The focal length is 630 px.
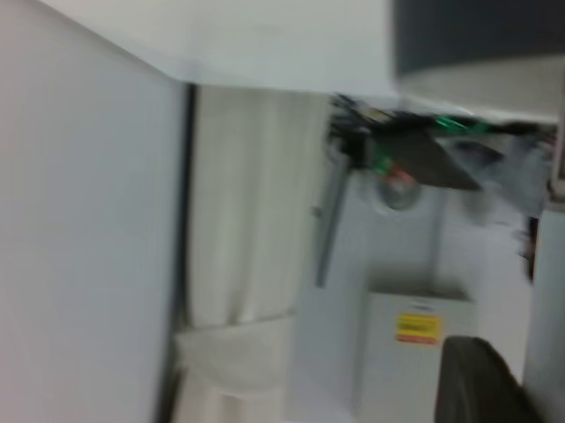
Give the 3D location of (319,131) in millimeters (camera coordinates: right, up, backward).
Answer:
(49, 107, -841)

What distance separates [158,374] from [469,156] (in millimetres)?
1375

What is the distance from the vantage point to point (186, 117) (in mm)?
761

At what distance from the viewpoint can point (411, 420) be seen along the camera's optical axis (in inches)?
149.50

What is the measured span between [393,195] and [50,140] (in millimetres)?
3300

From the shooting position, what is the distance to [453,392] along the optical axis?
0.378ft

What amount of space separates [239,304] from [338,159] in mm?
1435

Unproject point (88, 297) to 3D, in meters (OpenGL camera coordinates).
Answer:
(-0.171, -0.076, -0.555)

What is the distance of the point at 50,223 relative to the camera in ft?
1.528

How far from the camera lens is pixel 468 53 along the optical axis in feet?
0.279

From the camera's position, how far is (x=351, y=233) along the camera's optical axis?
3717 mm

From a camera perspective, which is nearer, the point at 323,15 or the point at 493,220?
the point at 323,15

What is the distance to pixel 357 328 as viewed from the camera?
3776 millimetres

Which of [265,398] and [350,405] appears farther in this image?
[350,405]

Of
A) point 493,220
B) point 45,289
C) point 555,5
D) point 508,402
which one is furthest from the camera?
point 493,220

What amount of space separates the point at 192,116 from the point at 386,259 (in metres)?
3.055

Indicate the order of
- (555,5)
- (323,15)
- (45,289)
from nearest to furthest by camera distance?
(555,5), (323,15), (45,289)

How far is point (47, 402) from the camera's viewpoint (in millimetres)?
505

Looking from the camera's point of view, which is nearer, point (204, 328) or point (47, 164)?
point (47, 164)

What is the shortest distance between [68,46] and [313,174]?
444 mm

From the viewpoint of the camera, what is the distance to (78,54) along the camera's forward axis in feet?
1.549

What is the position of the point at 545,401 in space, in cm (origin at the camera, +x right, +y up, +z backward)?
(4.3, -3.1, -10.7)

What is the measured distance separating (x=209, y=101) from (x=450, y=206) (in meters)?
3.082
